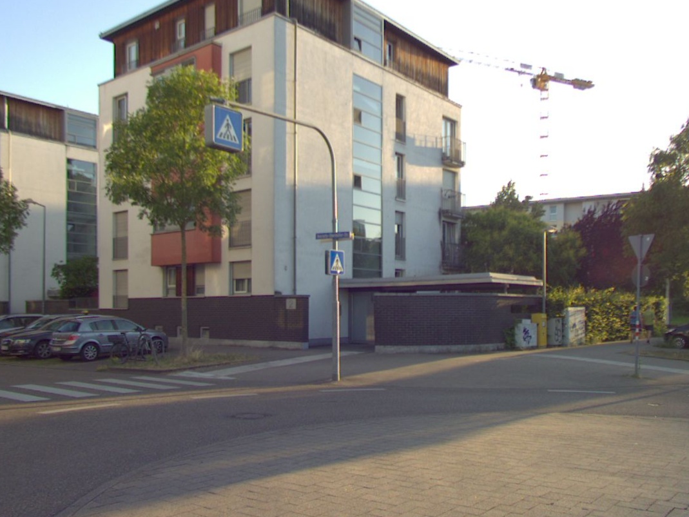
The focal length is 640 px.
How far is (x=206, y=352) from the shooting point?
2377cm

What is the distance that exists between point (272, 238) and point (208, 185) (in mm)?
7128

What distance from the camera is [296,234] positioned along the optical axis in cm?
2549

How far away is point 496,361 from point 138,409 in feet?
37.6

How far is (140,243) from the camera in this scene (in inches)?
1185

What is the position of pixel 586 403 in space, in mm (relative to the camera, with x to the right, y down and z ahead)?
(4754, 2770, 12475)

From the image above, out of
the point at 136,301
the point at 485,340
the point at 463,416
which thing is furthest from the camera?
the point at 136,301

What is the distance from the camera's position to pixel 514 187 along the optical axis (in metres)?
53.9

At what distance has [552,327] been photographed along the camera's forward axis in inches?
979

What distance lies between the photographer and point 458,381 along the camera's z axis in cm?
1606

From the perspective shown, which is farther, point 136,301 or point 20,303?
point 20,303

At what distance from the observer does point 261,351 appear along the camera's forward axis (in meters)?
23.9

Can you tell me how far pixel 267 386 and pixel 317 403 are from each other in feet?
11.8

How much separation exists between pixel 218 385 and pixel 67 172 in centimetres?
3503

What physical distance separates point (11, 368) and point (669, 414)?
63.3 feet

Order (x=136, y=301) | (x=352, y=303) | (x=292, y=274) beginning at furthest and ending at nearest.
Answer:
(x=136, y=301) > (x=352, y=303) > (x=292, y=274)

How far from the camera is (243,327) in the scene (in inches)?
1002

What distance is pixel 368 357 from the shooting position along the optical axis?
2083 cm

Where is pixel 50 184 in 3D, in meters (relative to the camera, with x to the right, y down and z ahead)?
(-19.73, -4.78, 43.68)

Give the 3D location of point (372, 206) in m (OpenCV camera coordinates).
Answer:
(1.35, -2.34, 30.47)

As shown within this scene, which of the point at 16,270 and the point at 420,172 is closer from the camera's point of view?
the point at 420,172

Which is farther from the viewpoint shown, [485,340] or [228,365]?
[485,340]

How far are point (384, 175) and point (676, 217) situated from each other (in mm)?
13115
